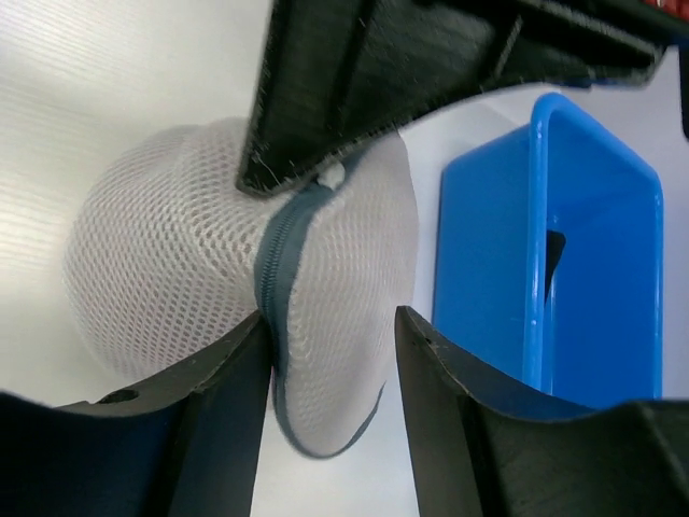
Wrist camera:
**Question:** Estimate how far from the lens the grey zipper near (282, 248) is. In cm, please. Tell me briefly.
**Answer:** 13.2 centimeters.

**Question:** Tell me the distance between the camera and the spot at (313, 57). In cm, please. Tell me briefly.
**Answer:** Roughly 11.9 centimeters from the viewpoint.

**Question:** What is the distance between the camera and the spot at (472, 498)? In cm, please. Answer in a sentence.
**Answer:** The camera is 6.9 centimeters from the spot at (472, 498).

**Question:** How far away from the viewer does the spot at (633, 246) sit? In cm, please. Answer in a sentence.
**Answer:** The camera is 52.1 centimeters from the spot at (633, 246).

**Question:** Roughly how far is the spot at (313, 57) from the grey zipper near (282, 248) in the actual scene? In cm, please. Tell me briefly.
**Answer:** ~5.6 centimeters

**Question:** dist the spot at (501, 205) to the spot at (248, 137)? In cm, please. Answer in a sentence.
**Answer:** That's roughly 28.7 centimeters.

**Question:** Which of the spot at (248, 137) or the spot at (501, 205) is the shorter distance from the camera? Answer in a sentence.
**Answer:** The spot at (248, 137) is closer.

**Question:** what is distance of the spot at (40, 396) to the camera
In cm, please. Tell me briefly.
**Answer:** 23.1 centimeters, roughly.

